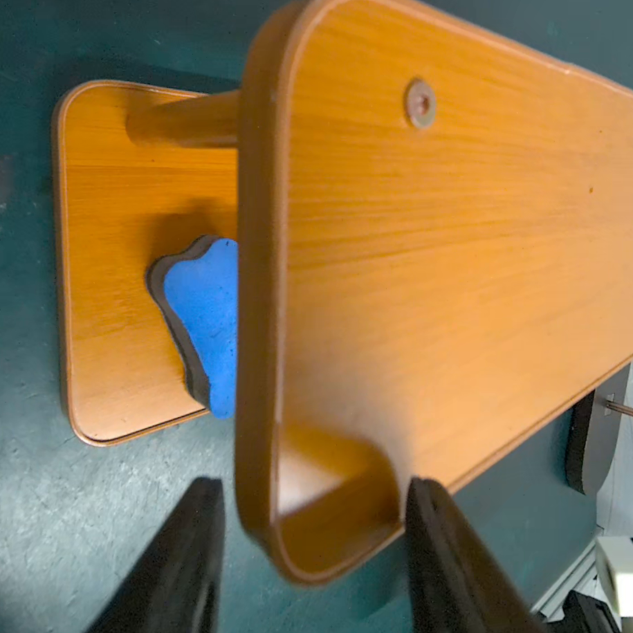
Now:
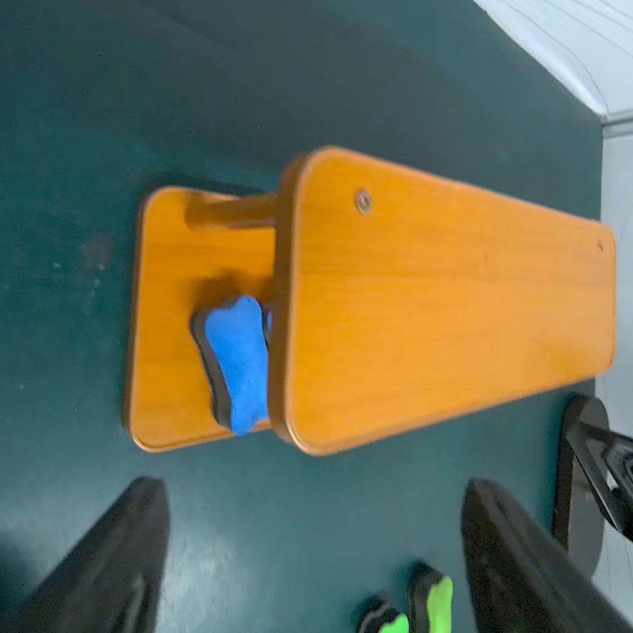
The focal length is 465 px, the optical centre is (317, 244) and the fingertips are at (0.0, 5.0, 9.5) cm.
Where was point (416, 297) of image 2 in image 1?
[500, 272]
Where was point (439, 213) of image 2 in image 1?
[537, 121]
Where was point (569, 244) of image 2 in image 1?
out of view
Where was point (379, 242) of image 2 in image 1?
[443, 183]
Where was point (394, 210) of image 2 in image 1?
[471, 120]
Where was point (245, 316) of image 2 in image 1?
[223, 267]
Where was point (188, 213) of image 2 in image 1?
[130, 120]
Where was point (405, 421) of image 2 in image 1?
[472, 469]
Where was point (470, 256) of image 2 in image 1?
[572, 190]
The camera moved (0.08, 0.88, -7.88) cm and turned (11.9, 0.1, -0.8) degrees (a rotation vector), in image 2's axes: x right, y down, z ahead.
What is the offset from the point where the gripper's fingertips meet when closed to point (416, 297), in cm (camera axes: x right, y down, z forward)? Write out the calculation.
Match in image 1: (500, 272)
Lens distortion: small
Without the rotation = (500, 272) rotated by (-11.9, -0.1, 0.8) degrees = (504, 374)
Parallax in x = 504 - 416 = 88 px
Pixels from centre = 504 - 317 = 187 px
Depth = (focal length * move right - pixels from centre * move ahead) / parallax = (465 * 0.08 - 187 * (-7.88)) / 88 = (37.2 - (-1473.56)) / 88 = 1510.76 / 88 = 17.2 cm
Right of the camera ~ 3.7 cm
Down from the camera ~ 1.8 cm
From the fingertips = (right, down, depth) - fingertips = (3.7, 1.8, 17.2) - (0.0, 5.0, 9.5) = (3.7, -3.2, 7.7) cm
Between the fingers? no
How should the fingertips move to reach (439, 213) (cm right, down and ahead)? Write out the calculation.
Match in image 1: (537, 121)
Lens distortion: small
Without the rotation = (537, 121) rotated by (-11.9, -0.1, 0.8) degrees = (530, 223)
Parallax in x = 530 - 439 = 91 px
Pixels from centre = 530 - 317 = 213 px
Depth = (focal length * move right - pixels from centre * move ahead) / parallax = (465 * 0.08 - 213 * (-7.88)) / 91 = (37.2 - (-1678.44)) / 91 = 1715.64 / 91 = 18.9 cm
Right of the camera = (x - centre x) * depth / focal length = (439 - 317) * 18.9 / 465 = 5.0 cm
Down from the camera = (y - centre y) * depth / focal length = (213 - 244) * 18.9 / 465 = -1.3 cm
From the fingertips = (right, down, depth) - fingertips = (5.0, -1.3, 18.9) - (0.0, 5.0, 9.5) = (5.0, -6.3, 9.4) cm
Between the fingers? no
